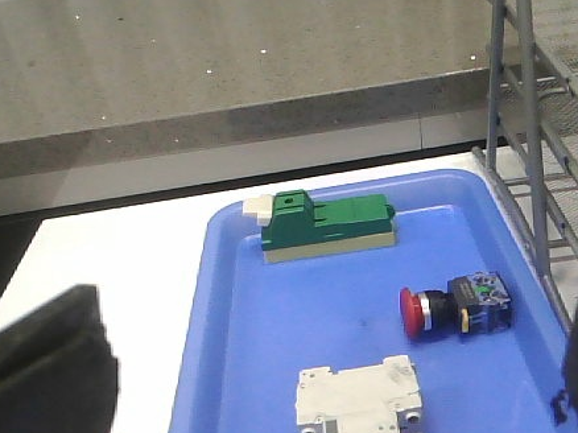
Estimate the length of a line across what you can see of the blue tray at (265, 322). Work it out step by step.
Physical size ≈ 25.8 cm
Opposite edges: (181, 372), (554, 316)
Size in the image = √((554 − 181)² + (372 − 316)²) = 377 px
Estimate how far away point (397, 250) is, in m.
0.569
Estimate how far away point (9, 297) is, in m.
0.595
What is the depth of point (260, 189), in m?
0.692
